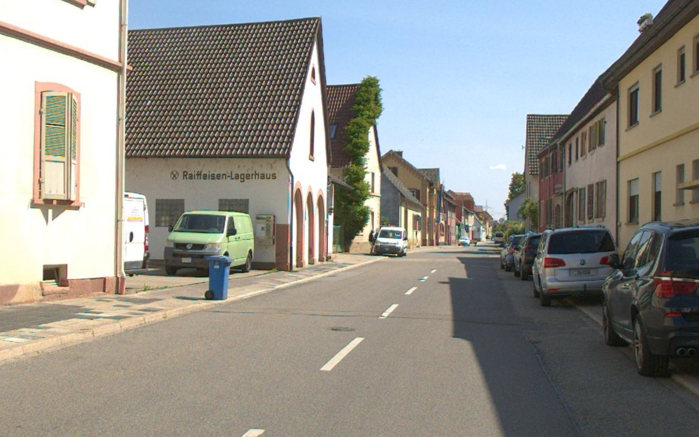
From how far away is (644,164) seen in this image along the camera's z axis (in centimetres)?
2824

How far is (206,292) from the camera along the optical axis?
21177mm

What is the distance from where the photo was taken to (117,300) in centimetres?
1707

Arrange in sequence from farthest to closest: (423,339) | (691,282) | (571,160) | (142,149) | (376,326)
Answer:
(571,160) > (142,149) > (376,326) > (423,339) > (691,282)

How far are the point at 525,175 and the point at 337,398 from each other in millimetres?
72473

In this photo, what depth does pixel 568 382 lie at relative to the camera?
9600 mm

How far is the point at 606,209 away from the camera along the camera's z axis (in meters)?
31.8

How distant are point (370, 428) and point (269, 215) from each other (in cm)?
2579

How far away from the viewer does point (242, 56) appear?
3698cm

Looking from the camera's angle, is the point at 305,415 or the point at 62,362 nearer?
the point at 305,415

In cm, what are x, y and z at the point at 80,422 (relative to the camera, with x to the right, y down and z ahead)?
(-216, 156, 708)

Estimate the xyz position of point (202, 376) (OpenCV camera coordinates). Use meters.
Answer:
(-1.54, 1.58, 9.28)

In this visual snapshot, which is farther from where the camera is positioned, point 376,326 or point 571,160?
point 571,160

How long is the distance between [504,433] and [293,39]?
31.5 metres

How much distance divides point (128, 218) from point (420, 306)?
725cm

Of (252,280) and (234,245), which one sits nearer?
(252,280)

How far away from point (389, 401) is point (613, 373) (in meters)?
3.54

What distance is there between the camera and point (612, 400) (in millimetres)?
8666

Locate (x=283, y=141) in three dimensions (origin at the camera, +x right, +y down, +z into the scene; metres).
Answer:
(-2.36, -2.65, 32.10)

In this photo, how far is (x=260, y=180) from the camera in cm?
3266

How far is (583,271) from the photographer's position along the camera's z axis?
19112mm

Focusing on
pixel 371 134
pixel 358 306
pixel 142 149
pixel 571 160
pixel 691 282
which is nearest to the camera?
pixel 691 282

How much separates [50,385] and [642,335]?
21.4 ft
